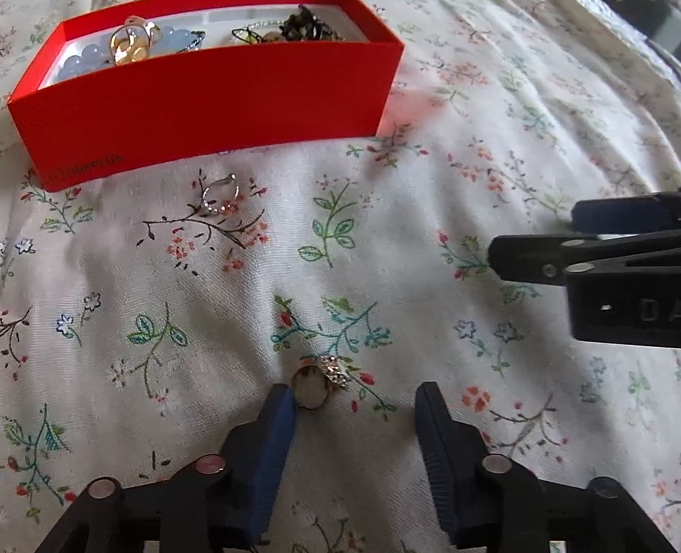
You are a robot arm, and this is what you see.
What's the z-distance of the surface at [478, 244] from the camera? I'd say 16.0 cm.
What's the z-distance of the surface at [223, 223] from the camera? I'd say 14.6 cm.
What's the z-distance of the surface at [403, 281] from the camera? I'd say 14.8 cm.
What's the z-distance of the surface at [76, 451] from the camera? I'd say 9.2 cm.
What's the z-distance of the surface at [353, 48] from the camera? I'd say 13.7 cm.
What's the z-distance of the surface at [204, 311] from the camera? I'd say 12.8 cm.
